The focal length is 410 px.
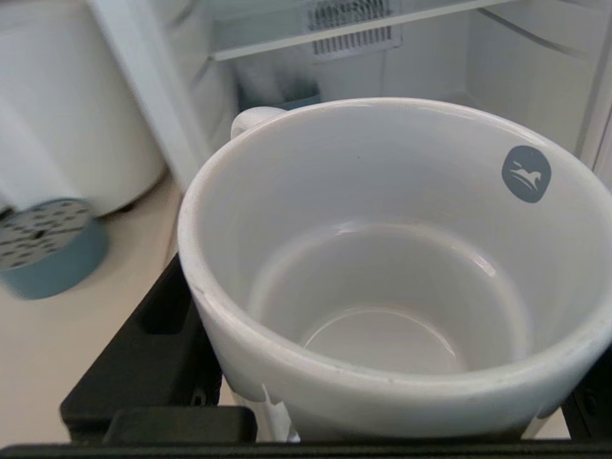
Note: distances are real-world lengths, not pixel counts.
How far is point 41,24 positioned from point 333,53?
30.7 centimetres

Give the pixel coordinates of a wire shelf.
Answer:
(342,29)

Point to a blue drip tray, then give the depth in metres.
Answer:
(40, 254), 0.465 metres

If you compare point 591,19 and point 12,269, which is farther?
point 12,269

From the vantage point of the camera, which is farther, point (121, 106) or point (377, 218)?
point (121, 106)

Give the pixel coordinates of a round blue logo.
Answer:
(525, 174)

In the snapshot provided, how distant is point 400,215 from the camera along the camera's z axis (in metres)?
0.132

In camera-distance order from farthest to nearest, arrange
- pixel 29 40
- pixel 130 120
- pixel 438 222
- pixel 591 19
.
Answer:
pixel 130 120, pixel 29 40, pixel 591 19, pixel 438 222

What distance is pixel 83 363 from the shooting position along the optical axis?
15.90 inches

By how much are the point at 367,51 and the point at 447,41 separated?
101mm

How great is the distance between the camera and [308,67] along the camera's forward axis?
476 mm

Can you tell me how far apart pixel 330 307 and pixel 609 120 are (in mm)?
298

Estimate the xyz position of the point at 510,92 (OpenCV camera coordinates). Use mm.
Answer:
(224, -150, 429)

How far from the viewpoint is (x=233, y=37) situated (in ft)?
1.458

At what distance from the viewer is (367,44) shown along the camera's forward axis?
489mm

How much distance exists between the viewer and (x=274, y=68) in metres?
0.459

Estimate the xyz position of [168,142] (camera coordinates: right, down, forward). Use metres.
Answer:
(-0.100, -0.064, 0.312)

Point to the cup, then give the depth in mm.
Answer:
[405, 268], 137 mm

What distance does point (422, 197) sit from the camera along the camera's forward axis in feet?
0.402

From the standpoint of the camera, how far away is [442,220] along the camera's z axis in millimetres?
125

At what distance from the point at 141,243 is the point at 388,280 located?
447mm

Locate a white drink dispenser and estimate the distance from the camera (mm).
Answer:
(43, 147), 491 mm
